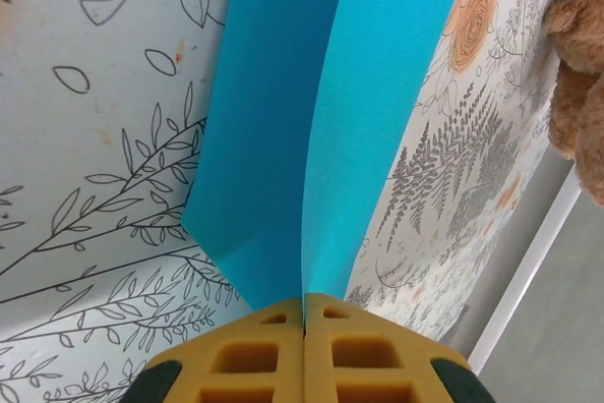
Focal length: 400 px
Under 19 cm from my fingertips to the brown teddy bear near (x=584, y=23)?
Answer:
no
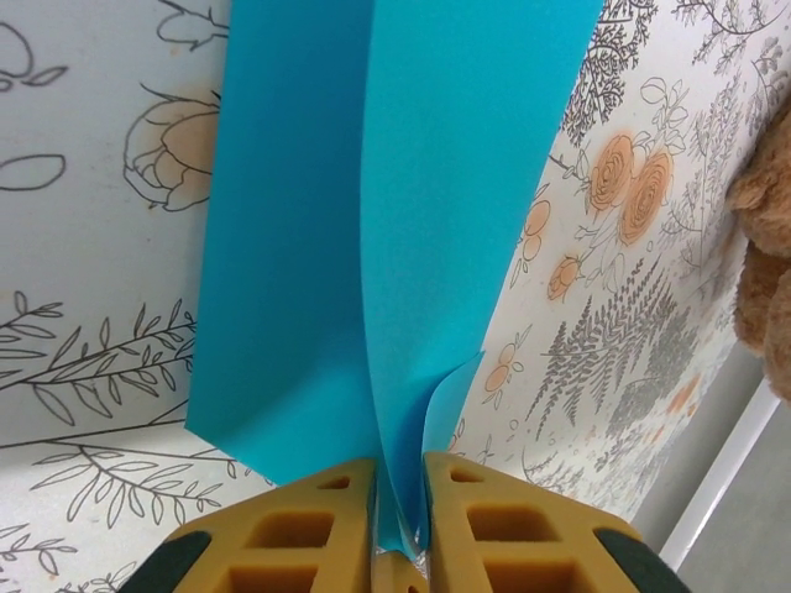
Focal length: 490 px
Under 18 cm from my fingertips to the teddy bear?
Answer:
no
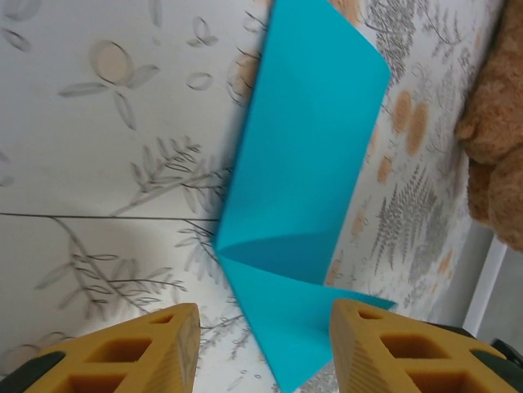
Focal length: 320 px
Under 73 cm from my fingertips to the teddy bear?
Answer:
yes
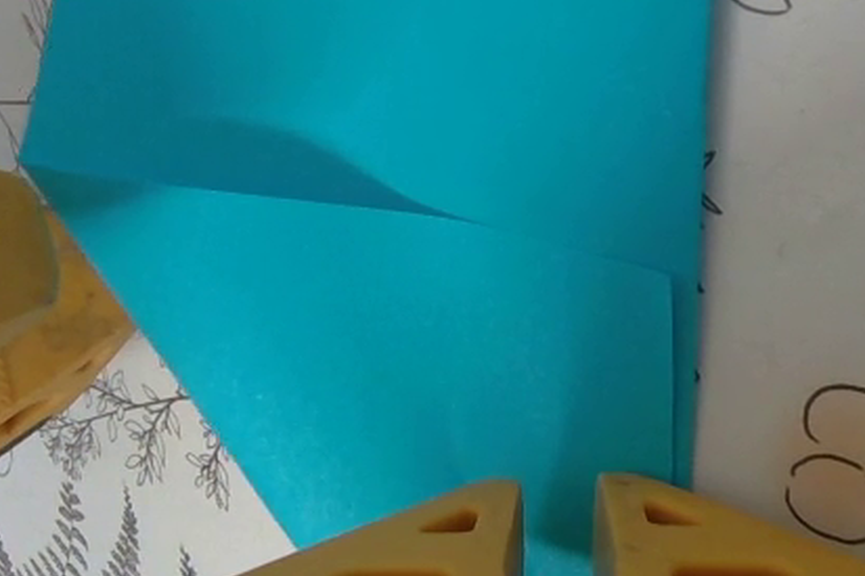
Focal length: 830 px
Under 6.6 cm from my fingertips to the blue paper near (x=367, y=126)?
Answer:
yes
